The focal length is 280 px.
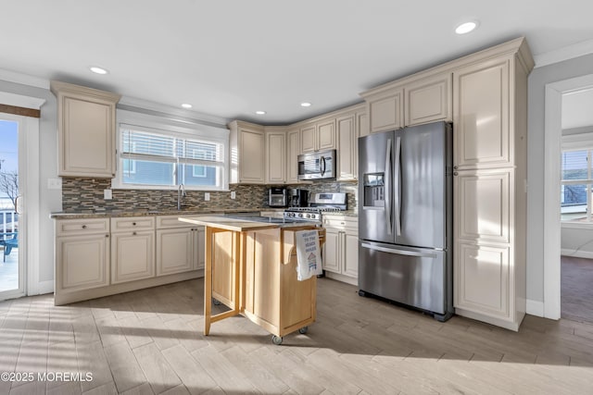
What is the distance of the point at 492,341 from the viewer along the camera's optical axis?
7.19 ft

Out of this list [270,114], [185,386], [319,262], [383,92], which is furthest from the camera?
[270,114]

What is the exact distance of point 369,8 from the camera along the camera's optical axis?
1998 millimetres

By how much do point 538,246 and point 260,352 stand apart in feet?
8.73

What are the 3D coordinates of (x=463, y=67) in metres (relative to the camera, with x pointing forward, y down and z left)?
(2.58, -1.18, -1.51)

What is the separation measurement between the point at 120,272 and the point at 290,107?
3.06 meters

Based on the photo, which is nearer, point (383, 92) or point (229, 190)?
point (383, 92)

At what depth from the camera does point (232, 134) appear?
4711mm

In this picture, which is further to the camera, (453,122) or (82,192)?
(82,192)

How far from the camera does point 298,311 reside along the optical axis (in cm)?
227

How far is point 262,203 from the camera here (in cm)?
526

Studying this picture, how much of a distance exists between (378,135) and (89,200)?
3527 mm

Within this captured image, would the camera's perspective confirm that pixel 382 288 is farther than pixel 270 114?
No

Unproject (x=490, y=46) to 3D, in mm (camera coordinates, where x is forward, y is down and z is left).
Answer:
(2455, -1302, -1674)

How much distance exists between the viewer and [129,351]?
6.68ft

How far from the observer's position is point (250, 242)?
7.97ft

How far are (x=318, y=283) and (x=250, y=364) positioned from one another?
1.93 metres

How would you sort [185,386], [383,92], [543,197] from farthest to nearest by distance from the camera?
[383,92], [543,197], [185,386]

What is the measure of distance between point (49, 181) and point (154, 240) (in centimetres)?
131

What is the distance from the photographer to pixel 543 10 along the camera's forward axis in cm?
200

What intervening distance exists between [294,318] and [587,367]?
77.3 inches

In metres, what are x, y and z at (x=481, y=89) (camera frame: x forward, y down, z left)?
(2.48, -0.95, -1.61)

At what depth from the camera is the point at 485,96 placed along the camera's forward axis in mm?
2457
